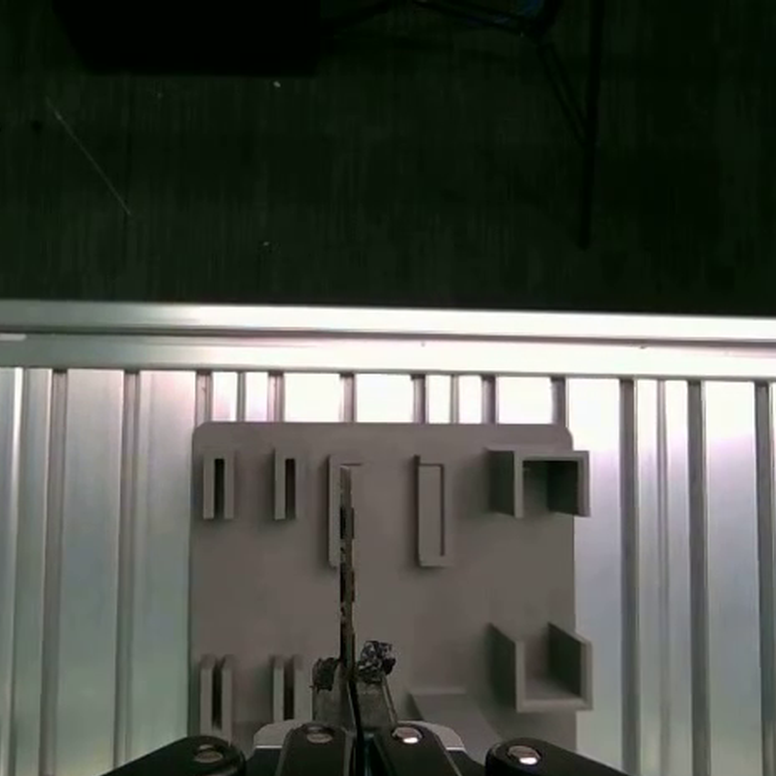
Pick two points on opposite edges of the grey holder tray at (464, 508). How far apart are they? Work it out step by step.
Real size ≈ 20.7 cm
Edges: (191, 589), (573, 589)
Size in the image = 573 − 191 = 382 px
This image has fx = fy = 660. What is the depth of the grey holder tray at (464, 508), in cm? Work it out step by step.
Depth = focal length × real size ÷ size in the image = 660 × 20.7 ÷ 382 = 35.8 cm
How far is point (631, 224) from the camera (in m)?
1.210
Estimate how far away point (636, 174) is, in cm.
121.6
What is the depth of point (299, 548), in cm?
35.4
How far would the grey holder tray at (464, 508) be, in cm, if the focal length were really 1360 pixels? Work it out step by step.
Depth = focal length × real size ÷ size in the image = 1360 × 20.7 ÷ 382 = 73.7 cm
